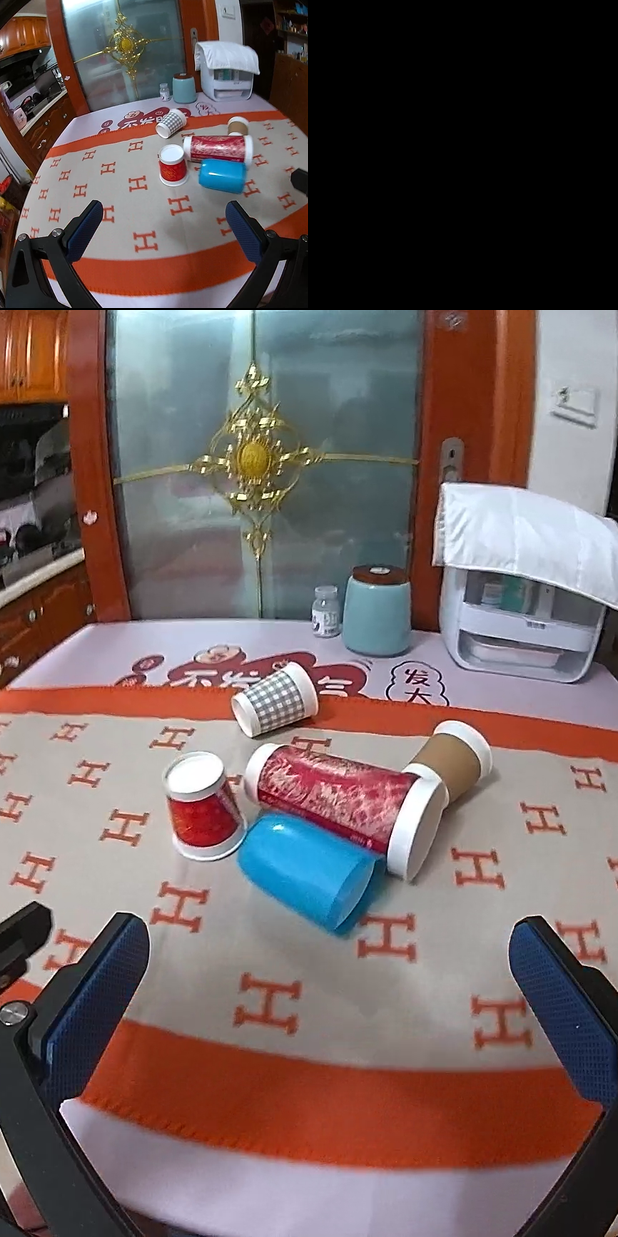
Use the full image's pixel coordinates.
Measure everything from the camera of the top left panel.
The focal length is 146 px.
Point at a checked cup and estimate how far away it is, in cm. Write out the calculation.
Location: (171, 123)
Endpoints: (159, 136), (182, 113)
Size in pixels = √((182 − 159)² + (136 − 113)²) = 33 px
True size ≈ 10.8 cm
Depth = focal length × true size / size in pixels = 146 × 10.8 / 33 = 47.8 cm
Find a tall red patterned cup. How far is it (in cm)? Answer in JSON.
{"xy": [218, 148], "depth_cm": 31.8}
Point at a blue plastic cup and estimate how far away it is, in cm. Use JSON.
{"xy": [221, 175], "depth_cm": 28.2}
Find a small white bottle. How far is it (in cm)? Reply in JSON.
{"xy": [165, 92], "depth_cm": 66.7}
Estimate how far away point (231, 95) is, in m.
0.621
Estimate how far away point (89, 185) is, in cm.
37.5
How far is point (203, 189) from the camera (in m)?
0.326
